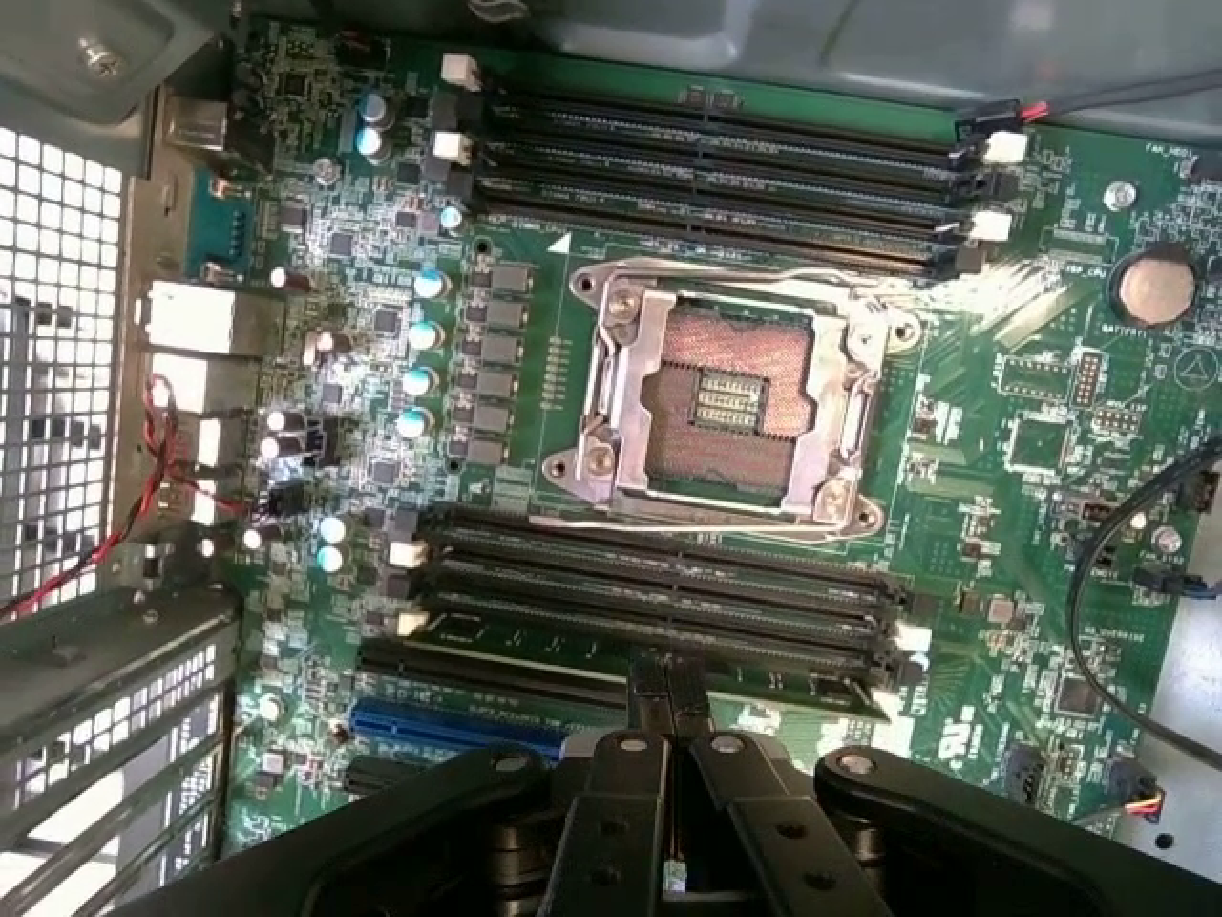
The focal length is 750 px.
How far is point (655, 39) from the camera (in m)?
0.206
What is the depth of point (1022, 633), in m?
0.225
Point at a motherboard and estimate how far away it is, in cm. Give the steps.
Position in the image: (778, 383)
Opposite edges: (212, 435), (1203, 435)
Size in the image = 1203 − 212 = 991 px
True size ≈ 29.0 cm
Depth = focal length × true size / size in the image = 750 × 29.0 / 991 = 21.9 cm
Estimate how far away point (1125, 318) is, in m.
0.211
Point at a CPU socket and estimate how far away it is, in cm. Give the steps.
Position in the image: (732, 383)
Opposite edges: (723, 530), (740, 272)
Size in the image = √((740 − 723)² + (530 − 272)²) = 259 px
True size ≈ 7.6 cm
Depth = focal length × true size / size in the image = 750 × 7.6 / 259 = 22.0 cm
